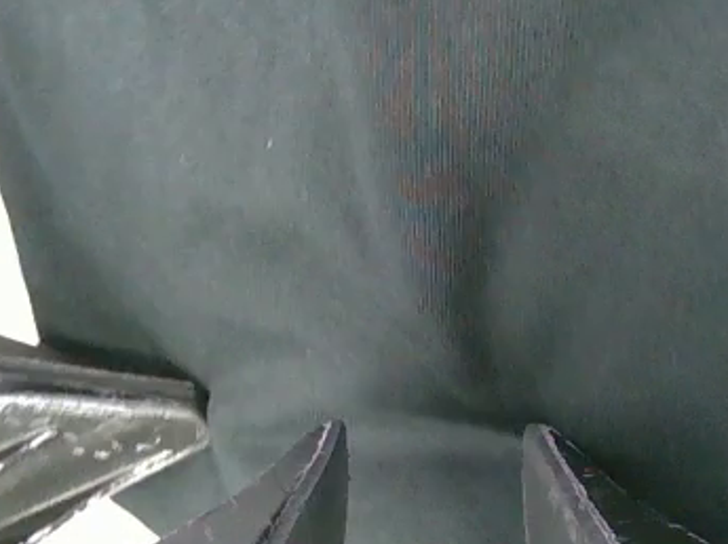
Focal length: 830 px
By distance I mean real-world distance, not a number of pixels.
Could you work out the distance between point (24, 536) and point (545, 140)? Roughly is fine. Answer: 172 mm
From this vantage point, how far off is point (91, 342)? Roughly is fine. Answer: 238 mm
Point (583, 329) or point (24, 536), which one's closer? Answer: point (583, 329)
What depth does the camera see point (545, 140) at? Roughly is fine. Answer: 117 mm
